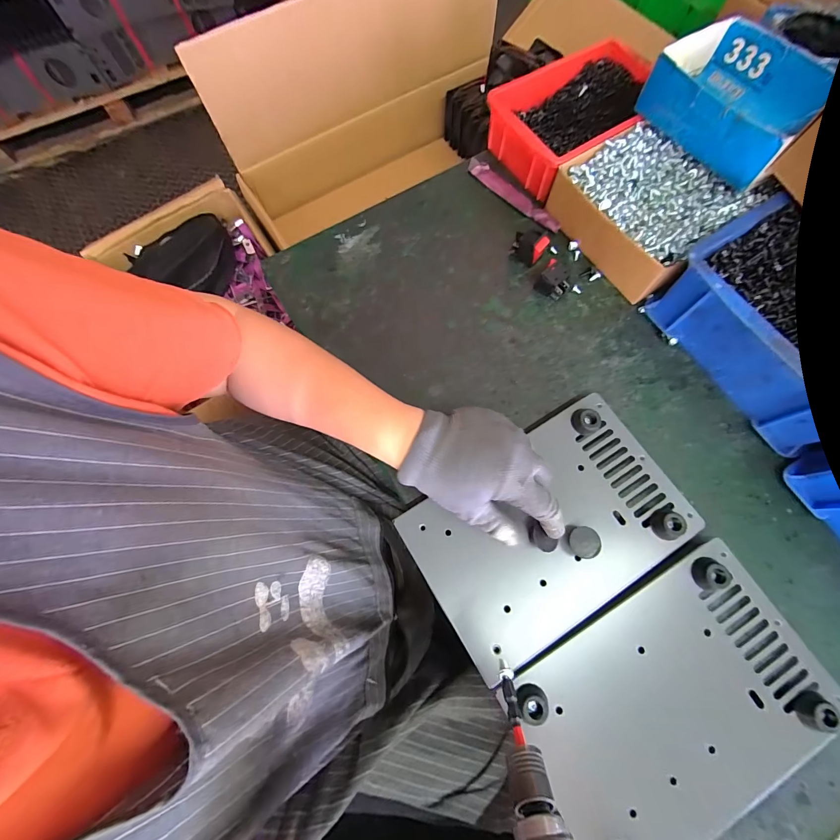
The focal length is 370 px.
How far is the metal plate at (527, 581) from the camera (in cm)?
31.6
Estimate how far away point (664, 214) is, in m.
0.369
